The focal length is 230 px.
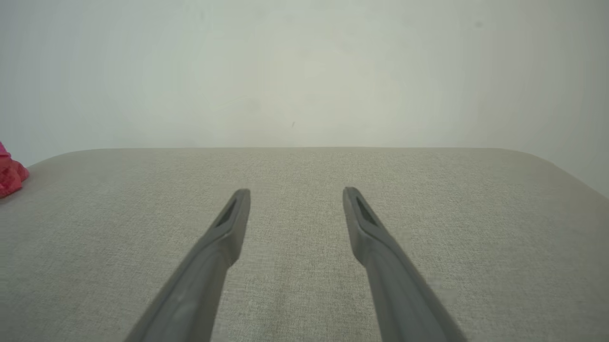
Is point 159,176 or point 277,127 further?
point 277,127

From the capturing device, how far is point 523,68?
477 mm

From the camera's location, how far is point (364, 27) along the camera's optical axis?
19.06 inches

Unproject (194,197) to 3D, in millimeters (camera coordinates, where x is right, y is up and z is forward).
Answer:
(-143, -11, 301)

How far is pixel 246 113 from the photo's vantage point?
1.991 feet

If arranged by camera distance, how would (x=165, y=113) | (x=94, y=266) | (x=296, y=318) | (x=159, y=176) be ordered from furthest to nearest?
(x=165, y=113) → (x=159, y=176) → (x=94, y=266) → (x=296, y=318)

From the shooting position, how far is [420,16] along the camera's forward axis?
461 millimetres

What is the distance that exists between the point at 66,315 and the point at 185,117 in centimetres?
55.7

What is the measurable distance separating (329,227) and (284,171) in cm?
13.7

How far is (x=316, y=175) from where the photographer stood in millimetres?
337

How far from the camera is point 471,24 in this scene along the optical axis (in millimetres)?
455

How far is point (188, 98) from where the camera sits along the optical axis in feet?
1.988

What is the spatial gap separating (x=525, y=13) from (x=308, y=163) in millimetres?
534

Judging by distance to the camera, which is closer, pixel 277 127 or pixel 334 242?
pixel 334 242

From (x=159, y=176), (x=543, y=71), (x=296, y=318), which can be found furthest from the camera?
(x=543, y=71)

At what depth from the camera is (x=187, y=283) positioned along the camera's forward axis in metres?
0.066

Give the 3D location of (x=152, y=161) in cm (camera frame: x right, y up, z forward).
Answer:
(-27.3, 5.1, 41.4)

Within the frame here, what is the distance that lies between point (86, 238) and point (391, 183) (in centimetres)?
36.8

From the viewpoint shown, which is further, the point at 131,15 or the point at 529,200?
the point at 131,15

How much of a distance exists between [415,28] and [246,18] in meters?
0.360

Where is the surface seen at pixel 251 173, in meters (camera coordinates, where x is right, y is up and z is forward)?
(-0.081, 0.024, 0.352)

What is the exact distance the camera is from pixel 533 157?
407 millimetres

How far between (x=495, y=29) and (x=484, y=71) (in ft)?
0.266
